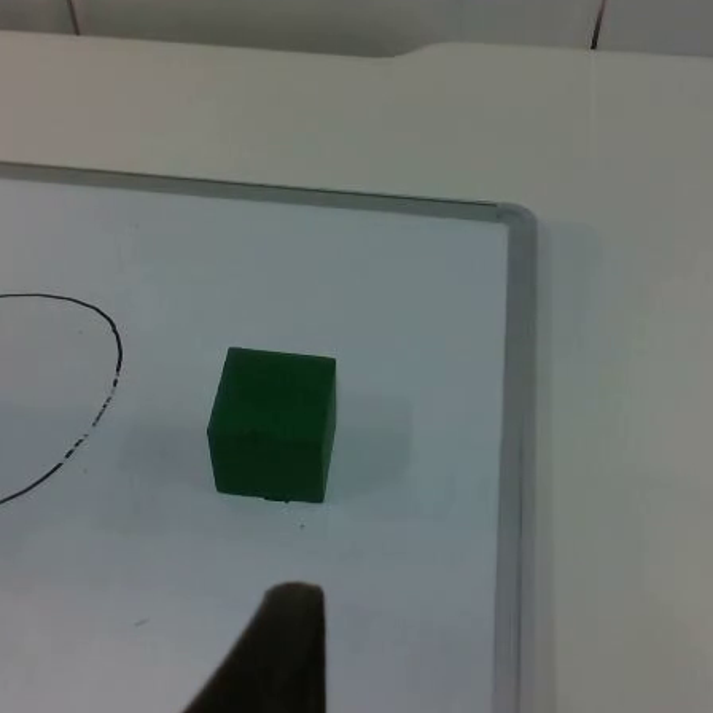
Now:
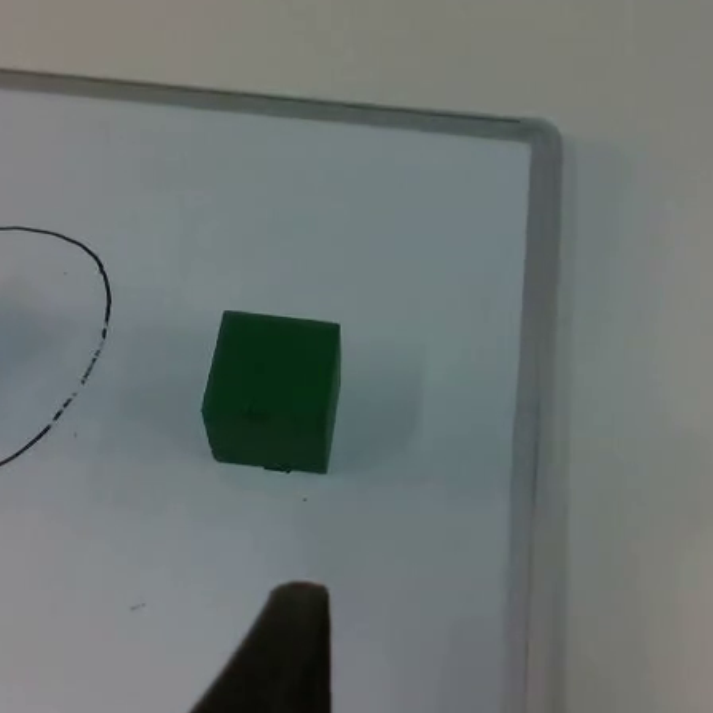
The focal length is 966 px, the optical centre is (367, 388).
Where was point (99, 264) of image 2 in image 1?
[112, 325]
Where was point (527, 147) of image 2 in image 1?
[505, 227]
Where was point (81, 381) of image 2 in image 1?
[93, 423]
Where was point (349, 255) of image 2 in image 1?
[343, 316]
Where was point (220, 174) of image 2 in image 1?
[225, 249]
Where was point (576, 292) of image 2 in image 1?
[553, 347]
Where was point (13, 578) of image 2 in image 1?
[23, 598]
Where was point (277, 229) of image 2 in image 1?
[277, 295]
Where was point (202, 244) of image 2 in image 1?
[208, 307]
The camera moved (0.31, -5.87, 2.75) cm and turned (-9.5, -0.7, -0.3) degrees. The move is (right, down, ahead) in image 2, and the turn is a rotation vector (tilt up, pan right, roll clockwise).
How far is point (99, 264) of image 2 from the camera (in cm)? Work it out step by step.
Same point in image 1: (112, 325)
Lens distortion: small
With the camera's turn undone = (112, 325) rotated by (9.5, 0.7, 0.3) degrees = (119, 160)
Parallax in y = 160 - 264 = -104 px
Pixels from centre = 160 - 388 = -228 px
Depth = (focal length · move down - pixels from centre · move ahead) / parallax = (966 · (-5.87) - (-228) · 2.75) / (-104) = (-5670.42 - (-627)) / (-104) = -5043.42 / (-104) = 48.5 cm
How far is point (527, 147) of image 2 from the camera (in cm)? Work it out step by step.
Same point in image 1: (505, 227)
Lens distortion: small
With the camera's turn undone = (505, 227) rotated by (9.5, 0.7, 0.3) degrees = (525, 56)
Parallax in y = 56 - 147 = -91 px
Pixels from centre = 56 - 388 = -332 px
Depth = (focal length · move down - pixels from centre · move ahead) / parallax = (966 · (-5.87) - (-332) · 2.75) / (-91) = (-5670.42 - (-913)) / (-91) = -4757.42 / (-91) = 52.3 cm
